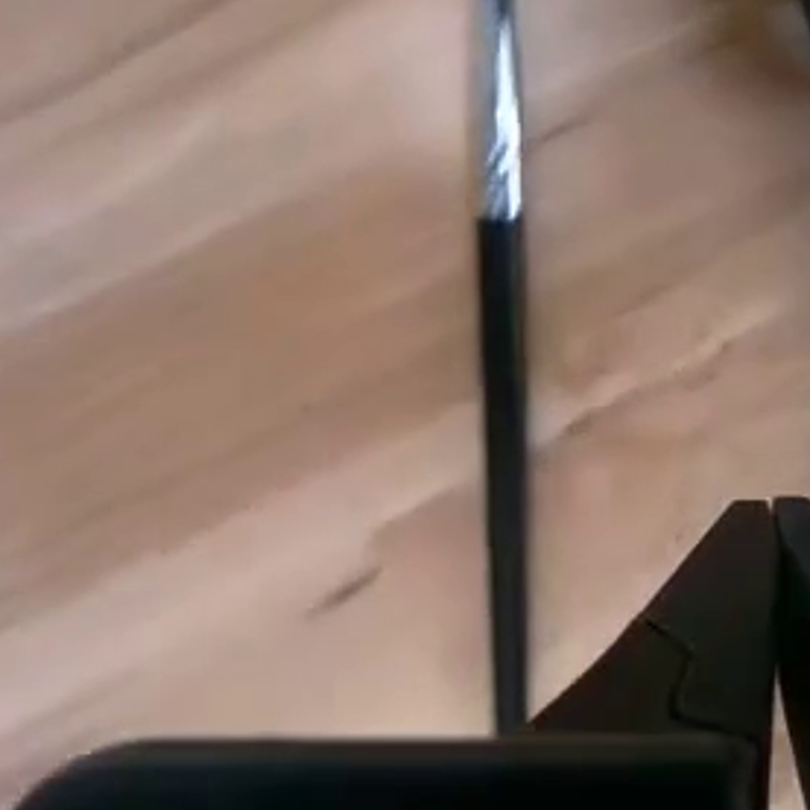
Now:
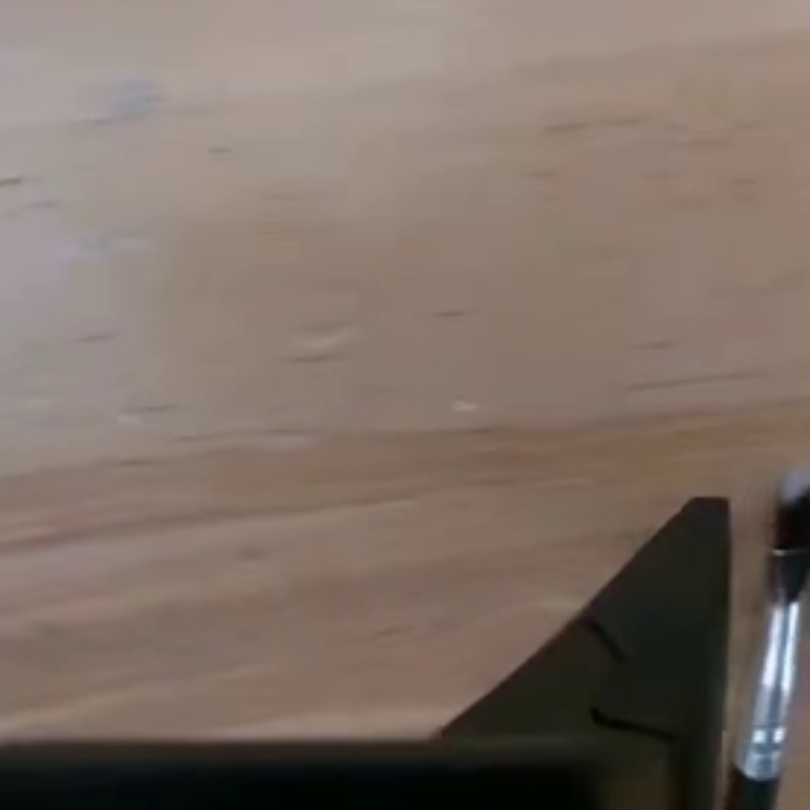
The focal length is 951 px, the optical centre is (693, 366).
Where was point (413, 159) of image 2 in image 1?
out of view
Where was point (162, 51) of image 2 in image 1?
out of view
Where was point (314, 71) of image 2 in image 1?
out of view
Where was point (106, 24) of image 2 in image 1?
out of view
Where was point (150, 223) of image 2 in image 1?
out of view
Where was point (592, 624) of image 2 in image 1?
on the gripper
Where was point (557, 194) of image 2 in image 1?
out of view
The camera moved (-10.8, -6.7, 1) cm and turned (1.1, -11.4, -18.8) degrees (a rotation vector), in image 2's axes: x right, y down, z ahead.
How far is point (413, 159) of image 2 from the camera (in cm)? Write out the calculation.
In image 1: out of view, so can't triangulate
Depth by eye ≈ 8.7 cm
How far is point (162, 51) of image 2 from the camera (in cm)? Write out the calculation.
In image 1: out of view, so can't triangulate
Depth by eye ≈ 8.2 cm
